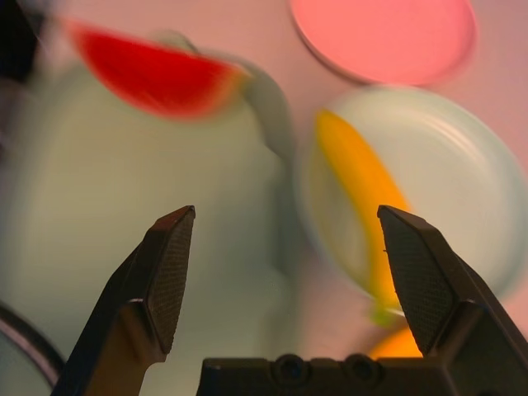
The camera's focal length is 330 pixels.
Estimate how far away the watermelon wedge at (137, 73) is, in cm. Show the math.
Real span ~ 11.6 cm
Endpoints: (83, 59), (231, 99)
Span in pixels = sqrt((231 - 83)**2 + (99 - 59)**2) = 153 px
Distance from the camera = focal length * real span / span in pixels = 330 * 11.6 / 153 = 25.0 cm
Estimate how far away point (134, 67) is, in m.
0.236
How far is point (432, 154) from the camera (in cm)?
28.7
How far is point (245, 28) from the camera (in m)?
0.311
